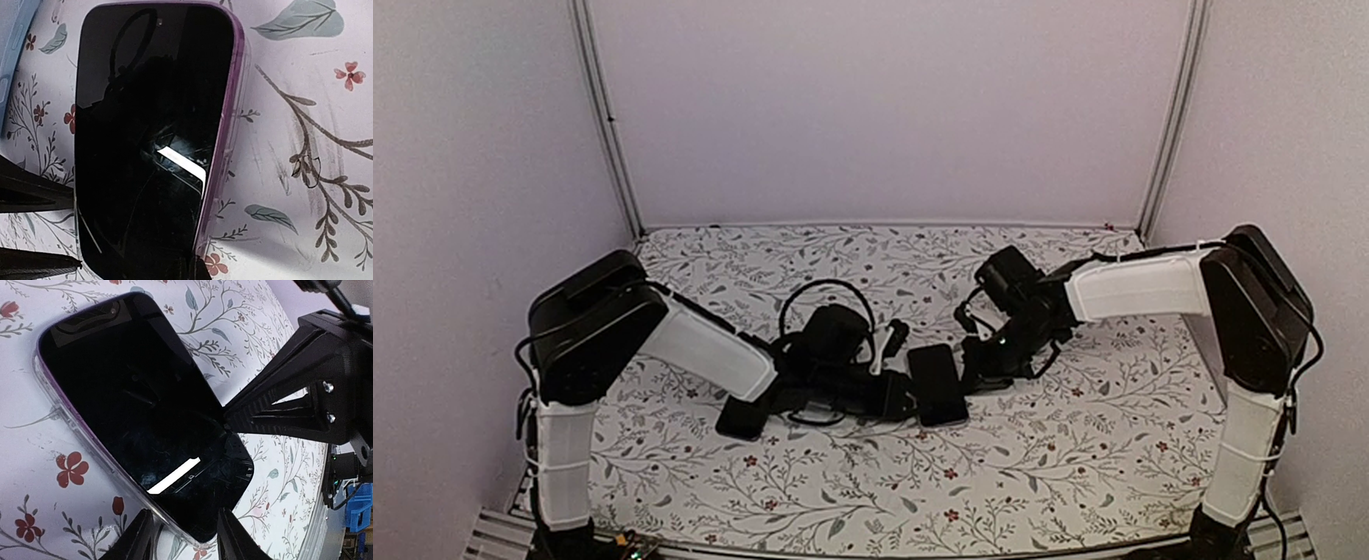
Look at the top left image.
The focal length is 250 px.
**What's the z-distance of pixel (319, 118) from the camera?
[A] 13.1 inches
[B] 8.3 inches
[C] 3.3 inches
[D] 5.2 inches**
C

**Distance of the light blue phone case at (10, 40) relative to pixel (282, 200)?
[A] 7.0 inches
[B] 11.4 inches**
A

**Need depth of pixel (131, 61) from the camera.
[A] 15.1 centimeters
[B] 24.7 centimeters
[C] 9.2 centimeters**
C

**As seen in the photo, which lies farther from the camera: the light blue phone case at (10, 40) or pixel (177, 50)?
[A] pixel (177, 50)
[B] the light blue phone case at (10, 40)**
B

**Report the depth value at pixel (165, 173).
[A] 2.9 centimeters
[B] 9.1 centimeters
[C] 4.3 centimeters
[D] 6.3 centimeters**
B

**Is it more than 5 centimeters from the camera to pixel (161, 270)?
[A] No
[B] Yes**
B

